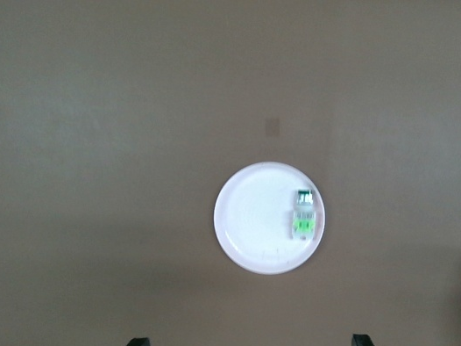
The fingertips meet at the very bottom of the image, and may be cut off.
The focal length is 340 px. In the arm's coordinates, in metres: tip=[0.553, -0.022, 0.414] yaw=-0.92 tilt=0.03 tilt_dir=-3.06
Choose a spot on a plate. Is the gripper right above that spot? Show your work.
Plate: pixel (255, 205)
Going straight down, the gripper lands at: (272, 223)
Gap right in the image ≈ -0.028 m
Gap up in the image ≈ 0.030 m
Image right, in the arm's axes = (cos(yaw), sin(yaw)) = (cos(-0.92), sin(-0.92)) = (0.606, -0.796)
Image up, in the arm's axes = (-sin(yaw), cos(yaw)) = (0.796, 0.606)
Move = gap right * image right + gap up * image up = -0.028 * (0.606, -0.796) + 0.030 * (0.796, 0.606) = (0.007, 0.040) m
Goal = tip + move = (0.553, -0.022) + (0.007, 0.040) = (0.560, 0.018) m
Distance to move = sqrt(0.007^2 + 0.040^2) = 0.041 m
Lined up (within 0.02 m)? 0.041 >= 0.02, so no
